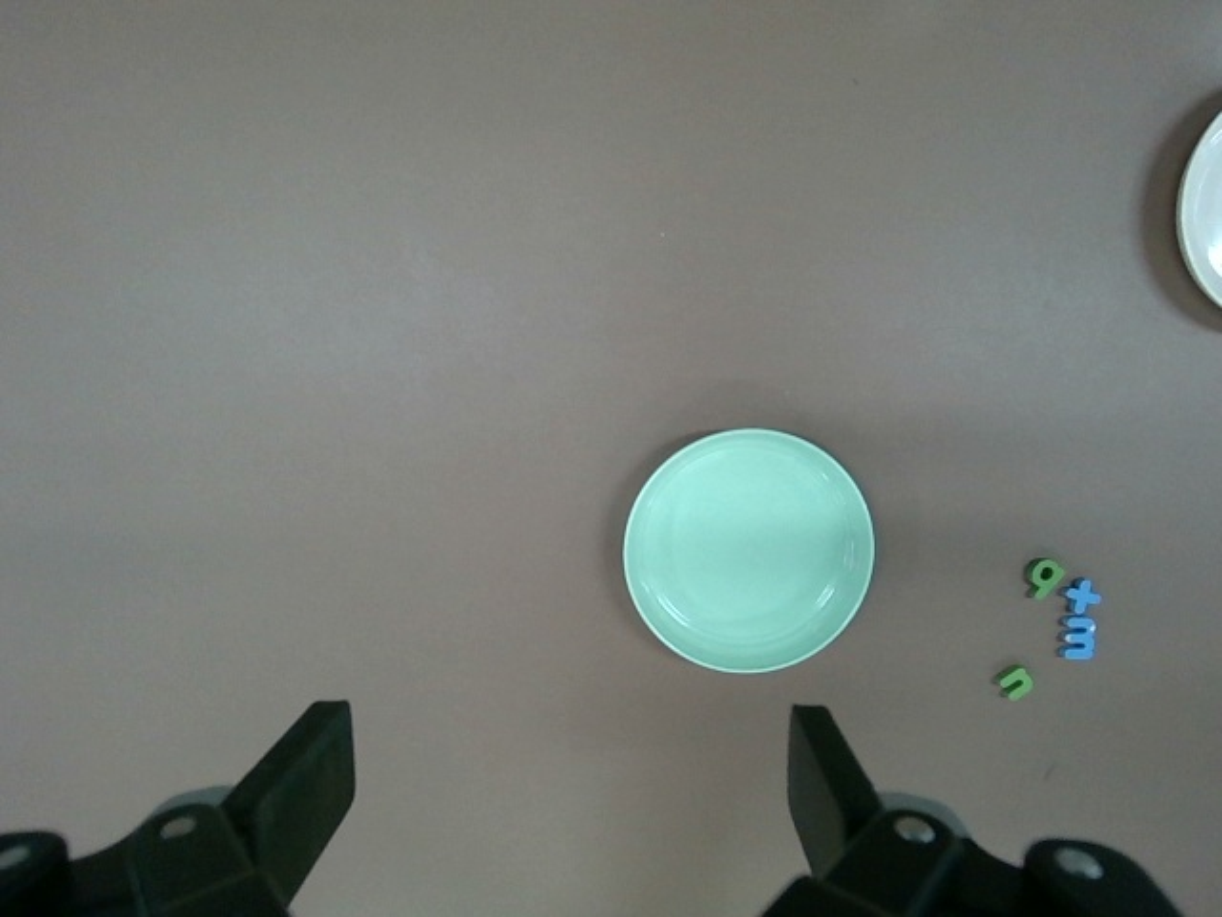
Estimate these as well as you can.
- The green plate at (749, 539): how wide?
- 7.8 inches
- Say the depth of the green plate at (749, 539).
- 24.1 inches
